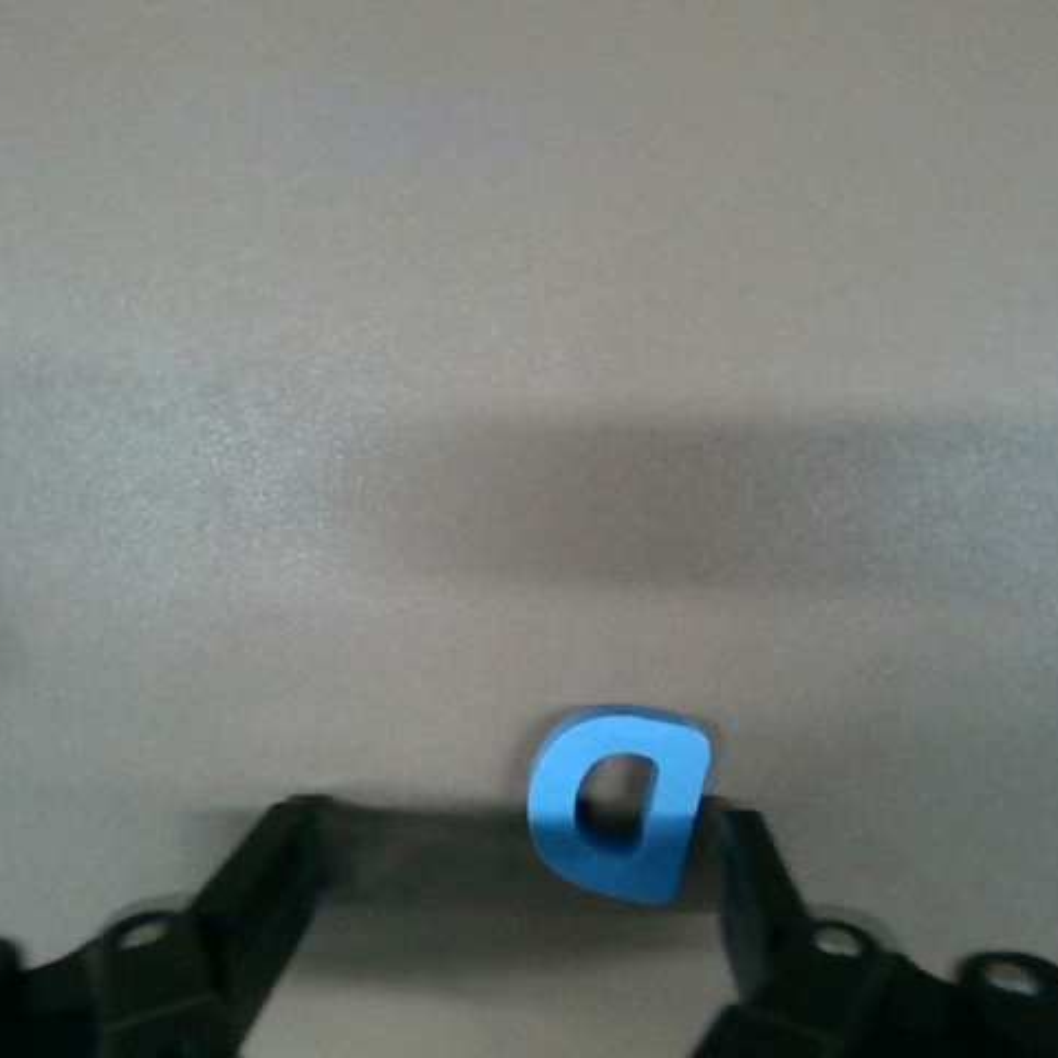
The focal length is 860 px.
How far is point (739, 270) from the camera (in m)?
0.147
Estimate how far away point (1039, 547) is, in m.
0.152
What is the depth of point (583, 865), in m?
0.146
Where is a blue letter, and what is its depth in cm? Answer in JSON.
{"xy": [642, 869], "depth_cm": 14.6}
